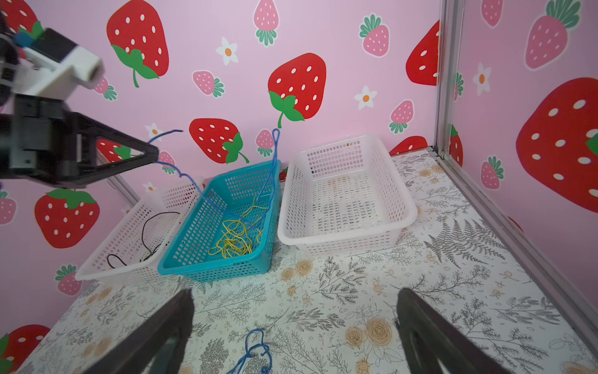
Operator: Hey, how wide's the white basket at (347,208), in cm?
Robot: Looks like 26.4 cm.
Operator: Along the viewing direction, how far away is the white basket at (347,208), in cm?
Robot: The white basket at (347,208) sits about 55.4 cm away.
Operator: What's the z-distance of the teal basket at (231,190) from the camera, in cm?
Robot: That's 73.3 cm.
